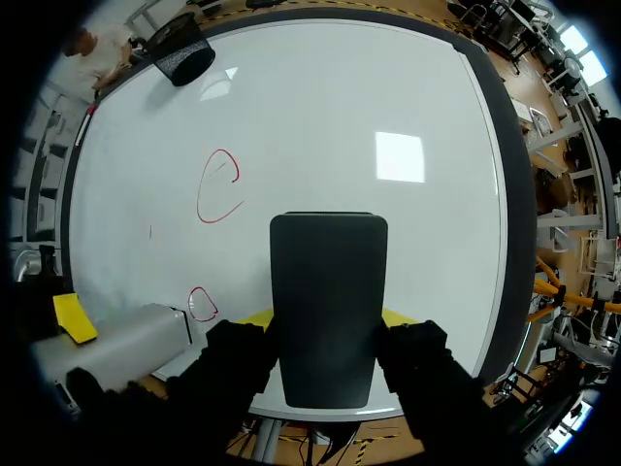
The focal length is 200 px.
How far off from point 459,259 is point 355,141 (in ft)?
0.55

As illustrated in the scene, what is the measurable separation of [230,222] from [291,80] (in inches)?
6.98

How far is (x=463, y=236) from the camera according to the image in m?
0.18

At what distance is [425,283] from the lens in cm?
18.5

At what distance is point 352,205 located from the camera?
0.613 feet

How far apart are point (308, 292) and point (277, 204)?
119 millimetres

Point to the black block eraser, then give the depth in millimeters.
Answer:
(327,302), 88 millimeters

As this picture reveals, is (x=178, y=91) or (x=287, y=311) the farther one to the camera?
(x=178, y=91)

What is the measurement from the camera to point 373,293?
0.09 m

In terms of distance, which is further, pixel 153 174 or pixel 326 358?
pixel 153 174

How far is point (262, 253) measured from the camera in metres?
0.19

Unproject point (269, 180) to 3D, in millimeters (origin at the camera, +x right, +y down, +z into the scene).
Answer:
(-51, -51, 188)

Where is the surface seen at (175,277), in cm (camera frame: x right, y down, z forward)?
(-17.3, 5.1, 19.0)

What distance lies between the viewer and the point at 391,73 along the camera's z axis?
0.611 ft

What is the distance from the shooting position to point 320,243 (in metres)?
0.09

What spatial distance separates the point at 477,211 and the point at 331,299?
8.11 inches

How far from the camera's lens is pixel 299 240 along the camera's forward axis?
8.6 centimetres

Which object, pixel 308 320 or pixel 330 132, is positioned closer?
pixel 308 320
